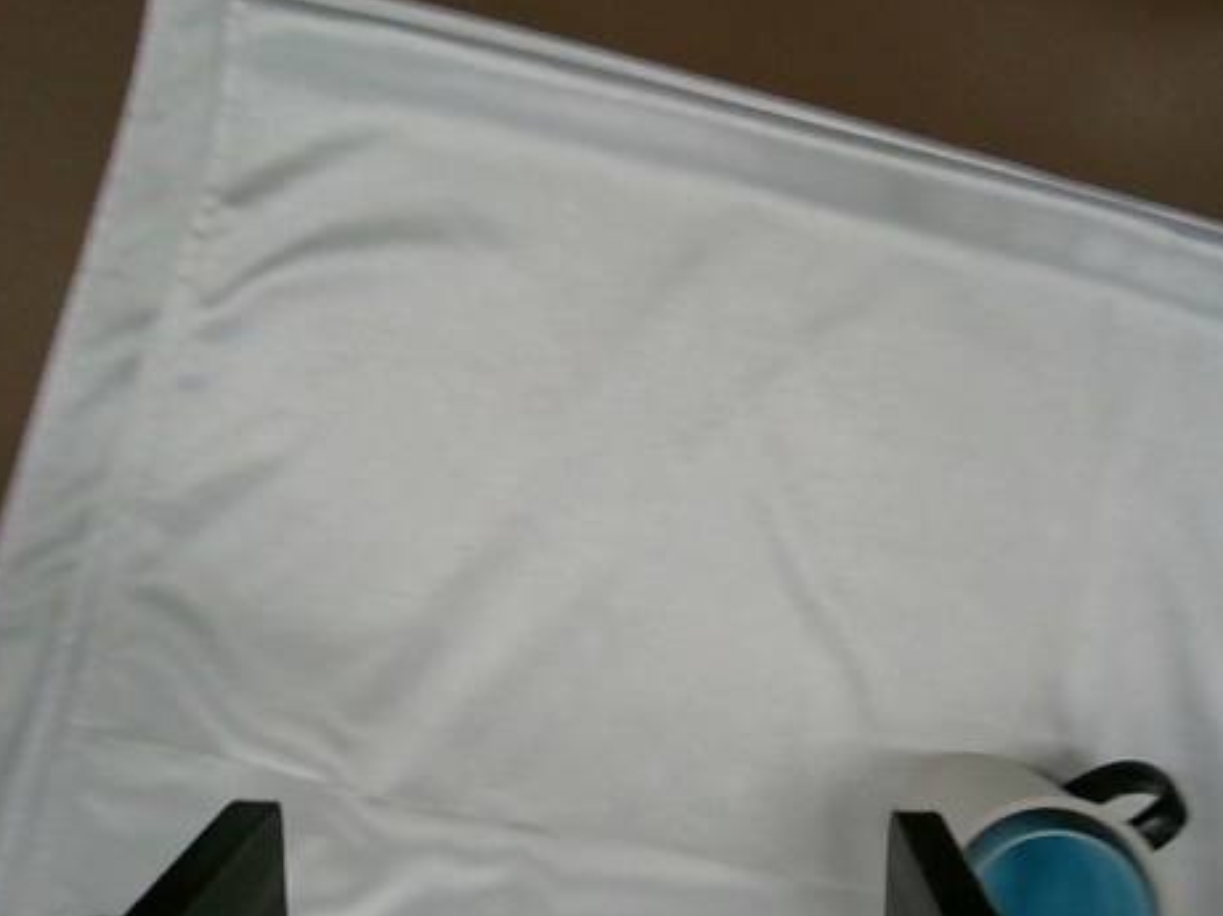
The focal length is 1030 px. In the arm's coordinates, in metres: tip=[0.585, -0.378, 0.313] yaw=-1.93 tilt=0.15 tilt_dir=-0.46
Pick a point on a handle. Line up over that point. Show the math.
Handle: at (1131, 776)
Where the gripper would land: (623, 641)
Gap right in the picture: about 0.230 m
Gap up in the picture: about -0.067 m
Picture right, in the arm's axes = (cos(yaw), sin(yaw)) = (cos(-1.93), sin(-1.93)) = (-0.352, -0.936)
Picture up, in the arm's axes = (-sin(yaw), cos(yaw)) = (0.936, -0.352)
Move = gap right * picture right + gap up * picture up = 0.230 * (-0.352, -0.936) + (-0.067) * (0.936, -0.352) = (-0.144, -0.192) m
Goal = tip + move = (0.585, -0.378) + (-0.144, -0.192) = (0.441, -0.570) m
Length of the move = sqrt((-0.144)^2 + (-0.192)^2) = 0.240 m
Lined up to begin with (within 0.02 m)? 0.240 >= 0.02, so no
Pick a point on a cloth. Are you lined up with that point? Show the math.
Cloth: at (571, 458)
Where the gripper would land: (623, 641)
Gap right in the picture: about -0.023 m
Gap up in the picture: about 0.086 m
Picture right, in the arm's axes = (cos(yaw), sin(yaw)) = (cos(-1.93), sin(-1.93)) = (-0.352, -0.936)
Picture up, in the arm's axes = (-sin(yaw), cos(yaw)) = (0.936, -0.352)
Move = gap right * picture right + gap up * picture up = -0.023 * (-0.352, -0.936) + 0.086 * (0.936, -0.352) = (0.089, -0.009) m
Goal = tip + move = (0.585, -0.378) + (0.089, -0.009) = (0.674, -0.387) m
Length of the move = sqrt(0.089^2 + (-0.009)^2) = 0.089 m
Lined up (within 0.02 m)? 0.089 >= 0.02, so no
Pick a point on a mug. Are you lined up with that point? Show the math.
Mug: at (1065, 869)
Where the gripper would land: (623, 641)
Gap right in the picture: about 0.169 m
Gap up in the picture: about -0.083 m
Picture right, in the arm's axes = (cos(yaw), sin(yaw)) = (cos(-1.93), sin(-1.93)) = (-0.352, -0.936)
Picture up, in the arm's axes = (-sin(yaw), cos(yaw)) = (0.936, -0.352)
Move = gap right * picture right + gap up * picture up = 0.169 * (-0.352, -0.936) + (-0.083) * (0.936, -0.352) = (-0.137, -0.129) m
Goal = tip + move = (0.585, -0.378) + (-0.137, -0.129) = (0.448, -0.507) m
Length of the move = sqrt((-0.137)^2 + (-0.129)^2) = 0.188 m
Lined up (within 0.02 m)? 0.188 >= 0.02, so no
